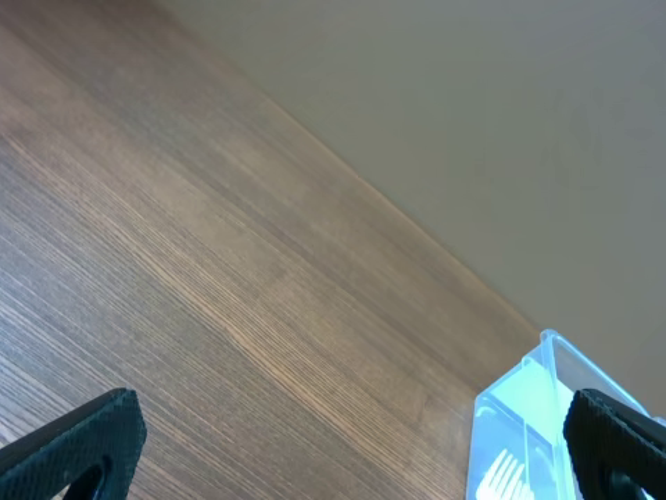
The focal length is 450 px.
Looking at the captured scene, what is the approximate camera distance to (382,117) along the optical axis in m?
0.594

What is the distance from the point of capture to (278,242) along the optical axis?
41.7cm

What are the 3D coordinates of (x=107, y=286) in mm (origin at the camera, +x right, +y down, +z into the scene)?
(-138, 23, 283)

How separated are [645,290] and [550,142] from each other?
0.786ft

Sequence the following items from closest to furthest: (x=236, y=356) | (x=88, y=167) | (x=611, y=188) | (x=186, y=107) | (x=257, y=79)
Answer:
(x=236, y=356)
(x=88, y=167)
(x=186, y=107)
(x=611, y=188)
(x=257, y=79)

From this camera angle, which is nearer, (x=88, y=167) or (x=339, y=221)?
(x=88, y=167)

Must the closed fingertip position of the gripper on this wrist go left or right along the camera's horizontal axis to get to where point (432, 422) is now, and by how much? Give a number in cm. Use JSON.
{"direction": "right", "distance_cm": 7.7}

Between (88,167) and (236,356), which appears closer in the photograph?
(236,356)

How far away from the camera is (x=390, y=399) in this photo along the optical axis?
356mm

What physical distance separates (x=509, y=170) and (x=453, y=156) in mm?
75

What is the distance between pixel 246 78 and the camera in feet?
2.081

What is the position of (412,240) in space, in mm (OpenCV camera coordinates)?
(106, -12, 589)

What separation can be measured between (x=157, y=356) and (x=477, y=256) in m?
0.474

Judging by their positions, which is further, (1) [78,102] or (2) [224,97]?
(2) [224,97]

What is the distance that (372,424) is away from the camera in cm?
32.8

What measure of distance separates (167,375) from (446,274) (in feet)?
1.305

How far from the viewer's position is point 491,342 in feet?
1.718

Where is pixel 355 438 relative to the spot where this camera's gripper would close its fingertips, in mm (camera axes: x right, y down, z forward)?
(12, 96, 216)

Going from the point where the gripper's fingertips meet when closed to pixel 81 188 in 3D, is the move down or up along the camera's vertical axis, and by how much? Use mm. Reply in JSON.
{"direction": "up", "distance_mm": 77}

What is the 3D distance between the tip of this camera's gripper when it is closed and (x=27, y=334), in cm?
21.4

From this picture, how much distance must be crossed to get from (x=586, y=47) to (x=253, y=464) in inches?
21.00

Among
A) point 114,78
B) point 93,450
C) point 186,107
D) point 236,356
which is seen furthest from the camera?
point 186,107

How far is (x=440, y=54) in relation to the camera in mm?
541

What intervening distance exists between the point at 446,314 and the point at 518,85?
28.7 centimetres

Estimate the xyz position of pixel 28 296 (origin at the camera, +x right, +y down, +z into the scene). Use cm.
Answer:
(-16.4, 2.5, 25.1)

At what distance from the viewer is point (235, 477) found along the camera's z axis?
0.246m

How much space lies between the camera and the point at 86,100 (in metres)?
0.399
